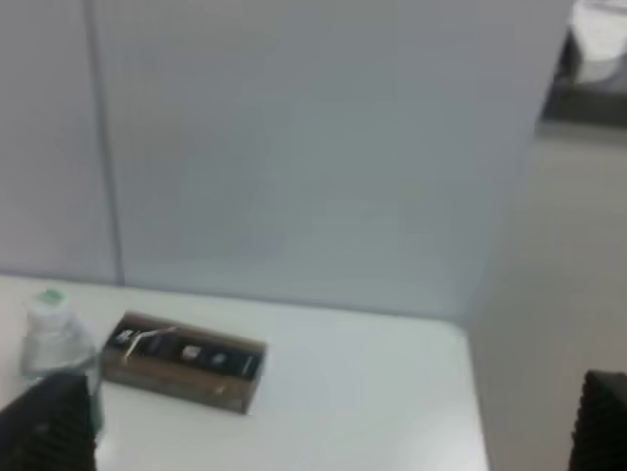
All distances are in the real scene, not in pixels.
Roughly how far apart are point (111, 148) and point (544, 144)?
0.44 m

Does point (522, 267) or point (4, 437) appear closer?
point (4, 437)

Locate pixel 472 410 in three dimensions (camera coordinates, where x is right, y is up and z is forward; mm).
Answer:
(162, -178, 750)

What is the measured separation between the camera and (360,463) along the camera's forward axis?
2.246 feet

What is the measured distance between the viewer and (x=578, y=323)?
925 mm

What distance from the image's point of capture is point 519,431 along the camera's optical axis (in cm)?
105.7

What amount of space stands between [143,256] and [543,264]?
0.46 metres

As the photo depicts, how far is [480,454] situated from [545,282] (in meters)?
0.26

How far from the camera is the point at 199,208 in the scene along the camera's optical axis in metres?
0.77

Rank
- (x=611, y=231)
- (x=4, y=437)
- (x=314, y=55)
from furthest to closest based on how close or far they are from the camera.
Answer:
(x=611, y=231), (x=314, y=55), (x=4, y=437)

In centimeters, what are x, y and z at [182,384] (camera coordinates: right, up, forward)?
(-12.5, -14.3, 70.2)

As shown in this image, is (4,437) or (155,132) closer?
(4,437)

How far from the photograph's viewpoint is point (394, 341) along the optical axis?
821 millimetres

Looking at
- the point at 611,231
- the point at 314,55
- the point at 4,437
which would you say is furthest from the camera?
the point at 611,231

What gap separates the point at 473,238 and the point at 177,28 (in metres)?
0.36

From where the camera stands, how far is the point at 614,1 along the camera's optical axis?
82.5 centimetres

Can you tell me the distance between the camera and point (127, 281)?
0.84m

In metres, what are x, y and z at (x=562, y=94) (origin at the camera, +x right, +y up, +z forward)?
(0.244, 0.138, 0.725)

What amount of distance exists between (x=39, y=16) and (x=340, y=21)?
260 mm

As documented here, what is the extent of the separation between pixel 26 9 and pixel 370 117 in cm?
31.5

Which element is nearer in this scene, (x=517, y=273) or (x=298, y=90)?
(x=298, y=90)

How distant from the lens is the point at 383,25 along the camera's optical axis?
628 mm

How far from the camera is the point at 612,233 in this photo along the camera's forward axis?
832mm
